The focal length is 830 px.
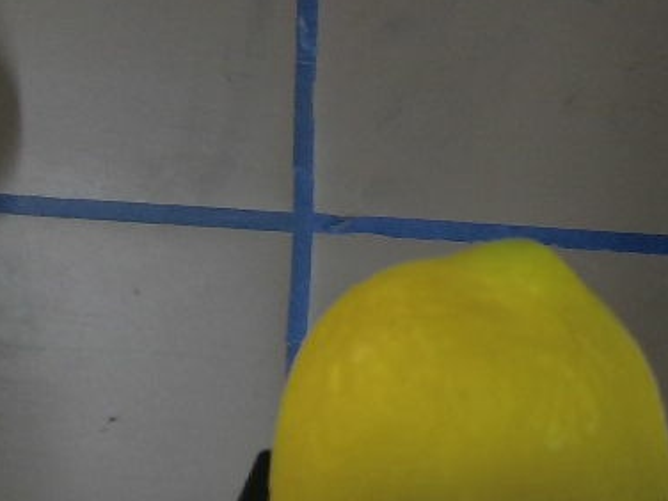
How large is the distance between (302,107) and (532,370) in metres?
0.292

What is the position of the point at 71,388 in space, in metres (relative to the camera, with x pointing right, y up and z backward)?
(-0.133, -0.070, -0.439)

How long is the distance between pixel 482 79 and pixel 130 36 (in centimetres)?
16.7

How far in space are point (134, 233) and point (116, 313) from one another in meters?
0.043

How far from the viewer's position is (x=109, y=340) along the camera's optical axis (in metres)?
0.431

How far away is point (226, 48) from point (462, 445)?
12.08 inches

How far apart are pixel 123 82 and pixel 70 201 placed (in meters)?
0.065

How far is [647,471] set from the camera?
0.397 feet

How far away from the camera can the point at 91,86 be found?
15.70 inches

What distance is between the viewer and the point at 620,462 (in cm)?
11.7

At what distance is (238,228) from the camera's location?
0.410m

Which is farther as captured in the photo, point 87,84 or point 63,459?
point 63,459

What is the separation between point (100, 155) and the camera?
0.407m

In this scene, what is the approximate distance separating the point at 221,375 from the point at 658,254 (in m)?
0.226

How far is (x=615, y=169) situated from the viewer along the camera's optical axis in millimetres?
385

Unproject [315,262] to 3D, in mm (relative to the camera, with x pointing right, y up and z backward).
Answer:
(-9, -6, -410)

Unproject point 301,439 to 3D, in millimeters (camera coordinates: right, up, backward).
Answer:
(-5, -28, -126)

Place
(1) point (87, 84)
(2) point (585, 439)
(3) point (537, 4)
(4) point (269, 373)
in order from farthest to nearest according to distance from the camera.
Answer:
1. (4) point (269, 373)
2. (1) point (87, 84)
3. (3) point (537, 4)
4. (2) point (585, 439)

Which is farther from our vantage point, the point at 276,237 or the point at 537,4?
the point at 276,237

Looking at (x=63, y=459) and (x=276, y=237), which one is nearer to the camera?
(x=276, y=237)

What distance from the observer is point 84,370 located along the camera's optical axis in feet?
1.431

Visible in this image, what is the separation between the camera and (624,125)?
0.380 m

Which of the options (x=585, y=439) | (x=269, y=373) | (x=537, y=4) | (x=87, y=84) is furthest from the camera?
(x=269, y=373)
